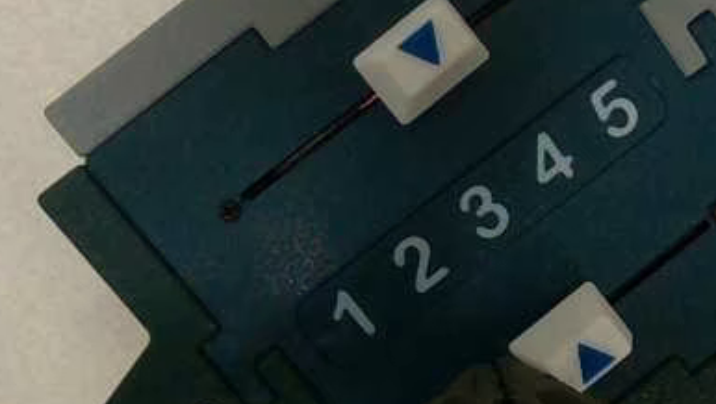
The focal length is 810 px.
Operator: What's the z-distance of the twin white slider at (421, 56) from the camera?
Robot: 126 mm
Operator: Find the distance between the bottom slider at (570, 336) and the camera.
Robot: 137 mm
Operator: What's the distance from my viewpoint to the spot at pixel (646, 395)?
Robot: 145 mm
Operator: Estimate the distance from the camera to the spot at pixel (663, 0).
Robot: 142 mm
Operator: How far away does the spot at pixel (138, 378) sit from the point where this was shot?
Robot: 144 mm
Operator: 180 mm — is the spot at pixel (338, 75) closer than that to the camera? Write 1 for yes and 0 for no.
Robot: 1
